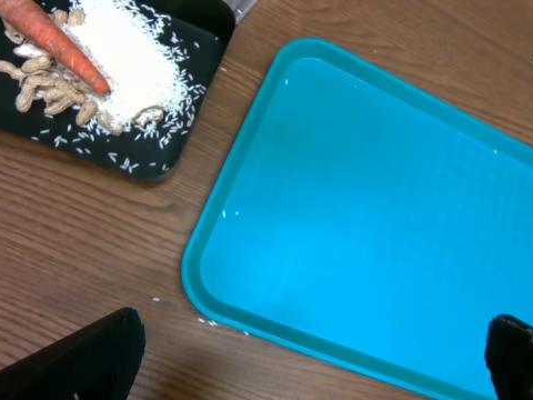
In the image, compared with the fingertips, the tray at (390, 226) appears higher.
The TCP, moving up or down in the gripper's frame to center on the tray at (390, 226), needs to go 117 mm down.
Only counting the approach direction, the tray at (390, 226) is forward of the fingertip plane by 256 mm.
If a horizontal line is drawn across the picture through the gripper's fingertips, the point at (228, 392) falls below it.
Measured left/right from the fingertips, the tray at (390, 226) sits 77 mm right.
